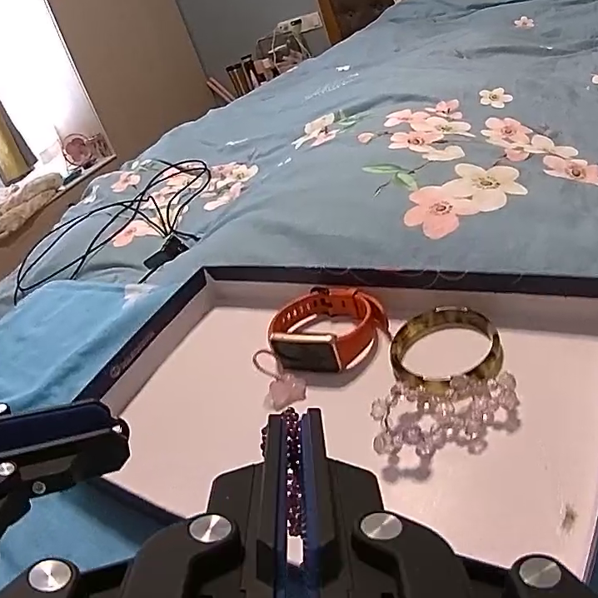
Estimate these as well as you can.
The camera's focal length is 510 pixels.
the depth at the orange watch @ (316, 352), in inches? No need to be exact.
Its depth is about 11 in.
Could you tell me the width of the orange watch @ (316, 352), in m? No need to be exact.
Probably around 0.07 m.
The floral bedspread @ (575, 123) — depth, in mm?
680 mm or so.
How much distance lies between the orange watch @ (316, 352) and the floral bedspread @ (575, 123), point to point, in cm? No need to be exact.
That's roughly 66 cm.
